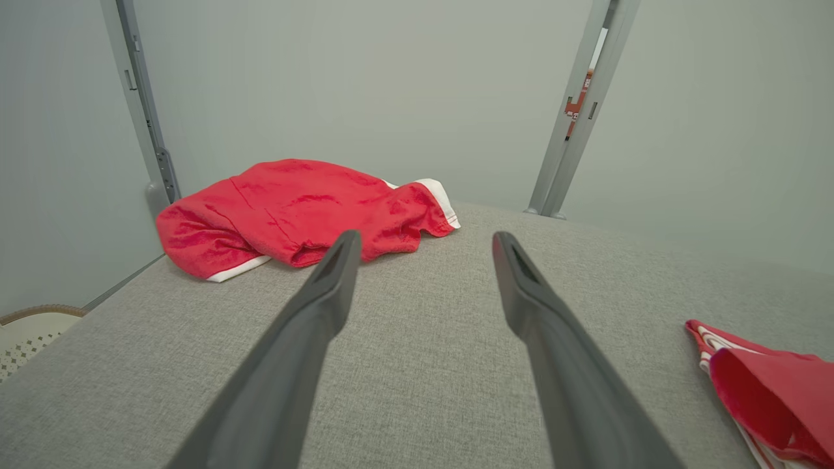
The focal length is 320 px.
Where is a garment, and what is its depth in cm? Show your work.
Position in the image: (273, 213)
Edge pixels: (158, 233), (445, 194)
Size in pixels = sqrt((445 - 158)**2 + (233 - 194)**2) = 290 px
Real size ~ 29.2 cm
Distance from the camera = focal length * real size / size in pixels = 320 * 29.2 / 290 = 32.2 cm
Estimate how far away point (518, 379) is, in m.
0.222
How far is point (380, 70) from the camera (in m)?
0.677
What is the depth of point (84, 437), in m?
0.165
